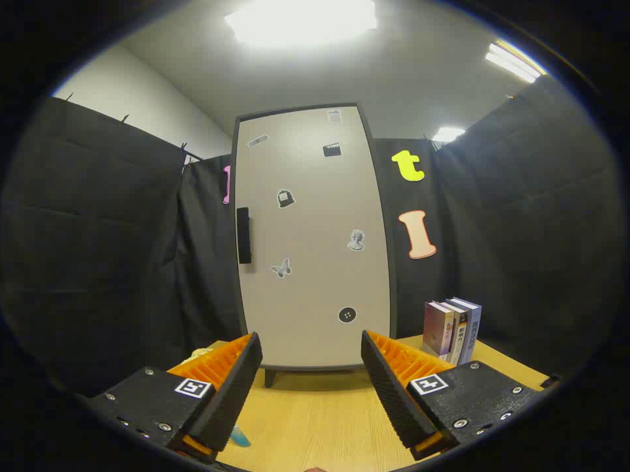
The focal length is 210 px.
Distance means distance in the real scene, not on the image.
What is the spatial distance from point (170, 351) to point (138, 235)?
0.82 m

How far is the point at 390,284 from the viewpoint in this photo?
0.44 metres

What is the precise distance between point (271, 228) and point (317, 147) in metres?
0.26

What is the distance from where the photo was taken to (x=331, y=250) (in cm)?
46.6

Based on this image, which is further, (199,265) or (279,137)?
(199,265)

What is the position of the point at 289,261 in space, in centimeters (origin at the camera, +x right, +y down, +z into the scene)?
(-5.6, 6.6, 47.4)

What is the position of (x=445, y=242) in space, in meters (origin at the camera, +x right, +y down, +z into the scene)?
(0.723, 0.032, 1.040)

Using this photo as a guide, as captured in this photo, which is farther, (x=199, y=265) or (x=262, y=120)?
(x=199, y=265)

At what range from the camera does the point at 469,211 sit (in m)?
0.91

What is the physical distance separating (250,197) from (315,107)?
1.156 feet

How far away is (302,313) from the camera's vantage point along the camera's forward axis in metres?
0.46

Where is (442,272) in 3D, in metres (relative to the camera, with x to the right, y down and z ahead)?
(0.700, 0.221, 1.016)

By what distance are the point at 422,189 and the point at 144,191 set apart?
169.8cm

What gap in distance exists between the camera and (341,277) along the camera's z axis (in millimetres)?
456

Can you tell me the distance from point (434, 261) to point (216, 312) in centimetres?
134.4

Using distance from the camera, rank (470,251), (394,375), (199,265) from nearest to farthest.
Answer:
(394,375) < (470,251) < (199,265)

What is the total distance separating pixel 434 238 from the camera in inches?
41.86

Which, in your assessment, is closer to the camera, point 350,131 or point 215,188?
point 350,131

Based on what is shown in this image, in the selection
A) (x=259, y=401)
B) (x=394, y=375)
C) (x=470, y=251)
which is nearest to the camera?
(x=394, y=375)

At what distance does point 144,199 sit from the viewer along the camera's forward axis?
1010 mm

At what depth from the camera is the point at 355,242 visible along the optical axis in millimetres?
460

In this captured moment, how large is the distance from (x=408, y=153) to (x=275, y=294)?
1.20 m

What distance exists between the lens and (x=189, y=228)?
1254 millimetres
